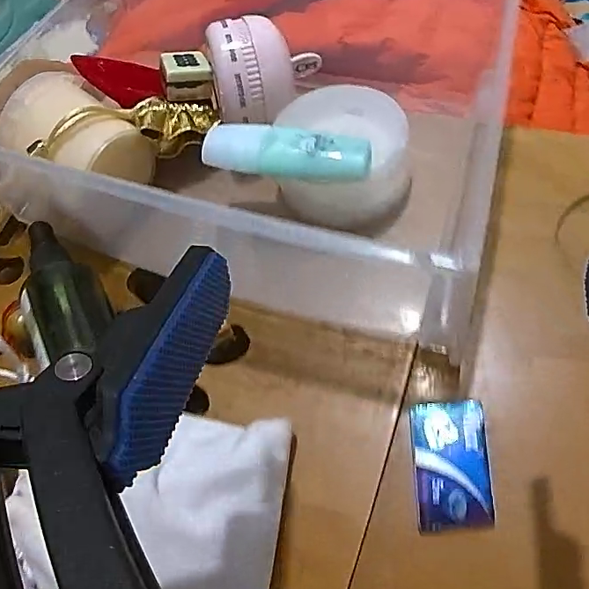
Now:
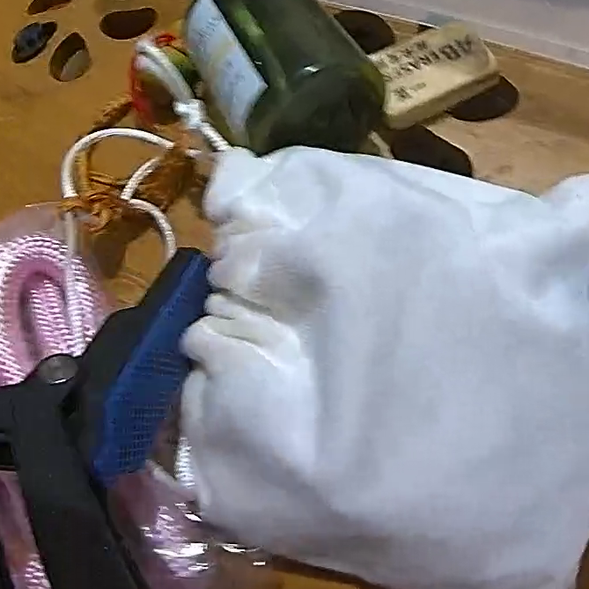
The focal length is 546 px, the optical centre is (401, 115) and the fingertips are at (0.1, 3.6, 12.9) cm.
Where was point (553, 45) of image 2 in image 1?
[280, 298]
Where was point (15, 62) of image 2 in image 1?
out of view
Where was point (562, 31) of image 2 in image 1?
[288, 285]
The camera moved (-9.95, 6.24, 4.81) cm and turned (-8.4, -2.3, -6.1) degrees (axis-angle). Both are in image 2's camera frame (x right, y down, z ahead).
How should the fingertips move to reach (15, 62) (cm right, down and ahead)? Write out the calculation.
Match in image 1: out of view, so can't triangulate
Estimated depth ≈ 18.3 cm
Right of the camera ≈ -16.0 cm
Down from the camera ≈ -2.2 cm
From the fingertips = (right, down, depth) - fingertips = (-16.0, -2.2, 18.3) - (0.1, 3.6, 12.9) = (-16.1, -5.8, 5.4) cm
Between the fingers? no
